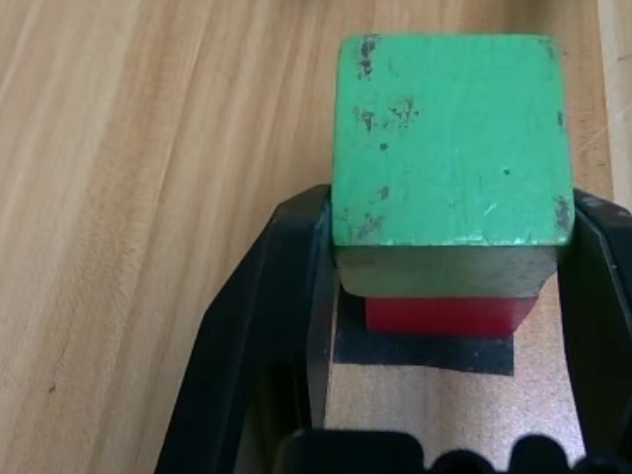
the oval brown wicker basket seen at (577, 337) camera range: Oval brown wicker basket not visible.
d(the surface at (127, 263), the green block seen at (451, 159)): 123 millimeters.
